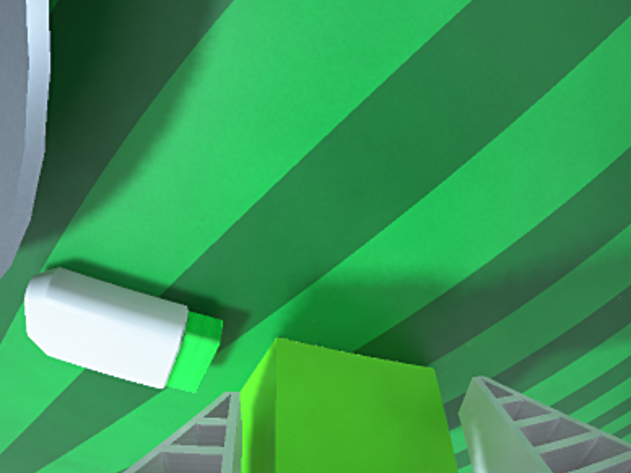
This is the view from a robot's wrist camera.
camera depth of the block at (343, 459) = 9.4 cm
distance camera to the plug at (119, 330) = 9.2 cm
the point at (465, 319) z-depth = 11.5 cm
